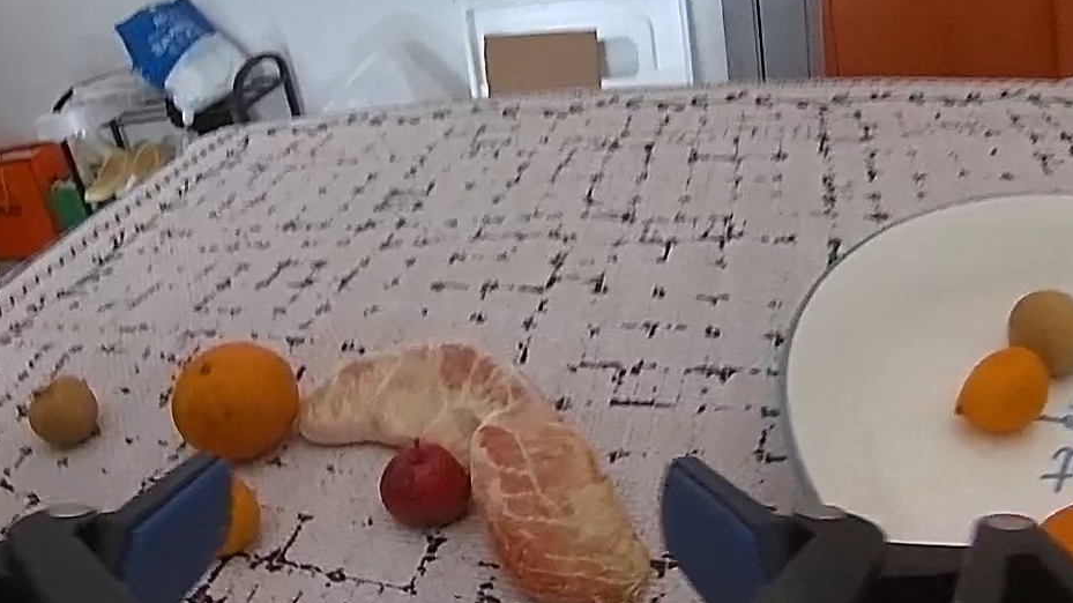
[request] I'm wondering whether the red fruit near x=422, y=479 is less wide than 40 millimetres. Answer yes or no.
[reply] yes
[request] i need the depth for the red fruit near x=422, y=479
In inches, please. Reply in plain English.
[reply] Measured from the camera, the red fruit near x=422, y=479 is 9.1 inches away.
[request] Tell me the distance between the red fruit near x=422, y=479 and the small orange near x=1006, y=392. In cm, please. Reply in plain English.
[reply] Going straight from the red fruit near x=422, y=479 to the small orange near x=1006, y=392 covers 16.5 centimetres.
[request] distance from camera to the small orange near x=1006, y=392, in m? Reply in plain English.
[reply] In this image, the depth of the small orange near x=1006, y=392 is roughly 0.197 metres.
